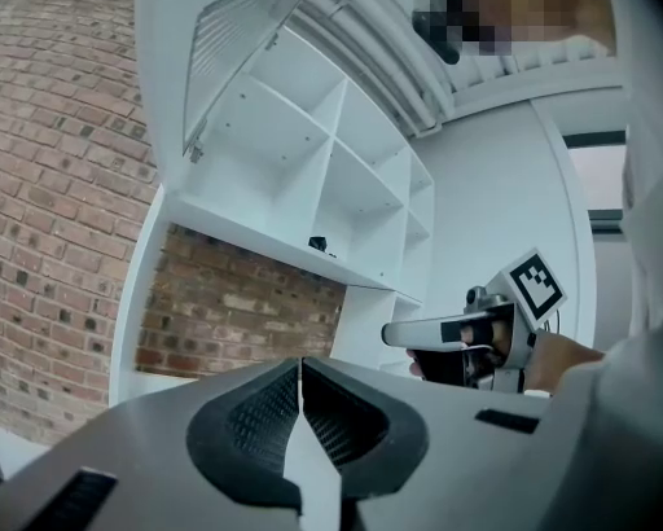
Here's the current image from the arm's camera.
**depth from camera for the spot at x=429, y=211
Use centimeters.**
Roughly 95.7 centimetres

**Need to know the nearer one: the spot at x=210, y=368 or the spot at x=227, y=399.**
The spot at x=227, y=399

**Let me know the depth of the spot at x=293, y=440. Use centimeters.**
Roughly 43.4 centimetres

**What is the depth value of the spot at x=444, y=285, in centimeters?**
Roughly 114.2 centimetres

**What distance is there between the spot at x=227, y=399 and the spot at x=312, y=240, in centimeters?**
Roughly 59.6 centimetres

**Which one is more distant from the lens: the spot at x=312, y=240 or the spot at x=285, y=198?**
The spot at x=312, y=240

